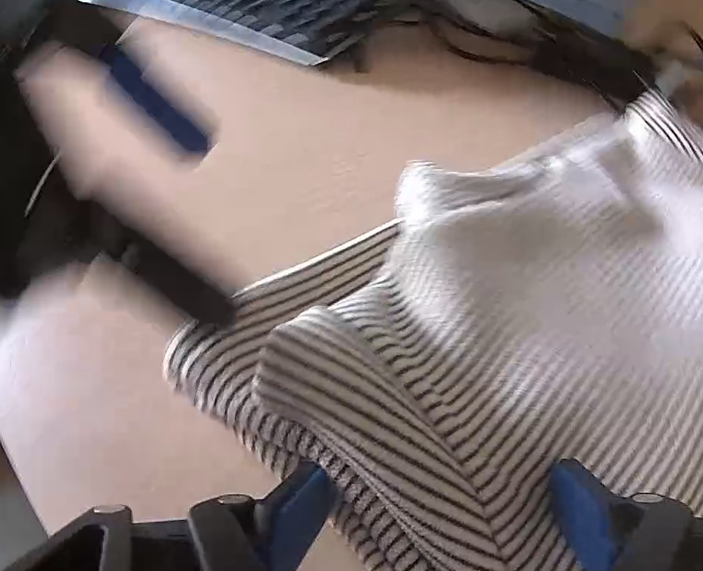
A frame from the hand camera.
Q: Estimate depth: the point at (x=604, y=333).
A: 18.7 cm
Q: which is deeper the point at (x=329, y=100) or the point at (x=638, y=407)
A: The point at (x=329, y=100)
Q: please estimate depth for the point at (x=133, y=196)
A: 28.5 cm
